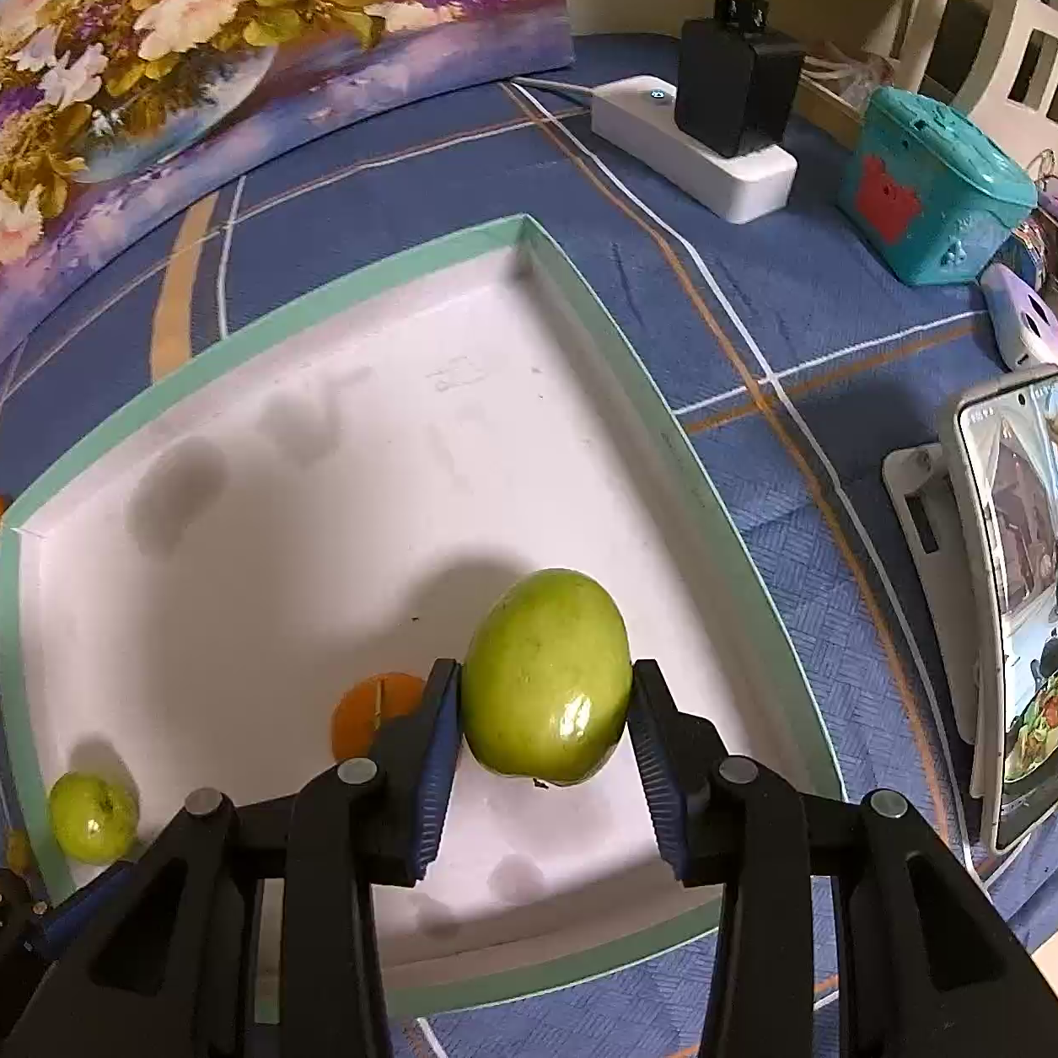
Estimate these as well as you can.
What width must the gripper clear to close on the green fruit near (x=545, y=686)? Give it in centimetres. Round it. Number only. 3
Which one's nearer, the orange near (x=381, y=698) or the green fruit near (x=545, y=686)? green fruit
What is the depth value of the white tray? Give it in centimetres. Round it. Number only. 17
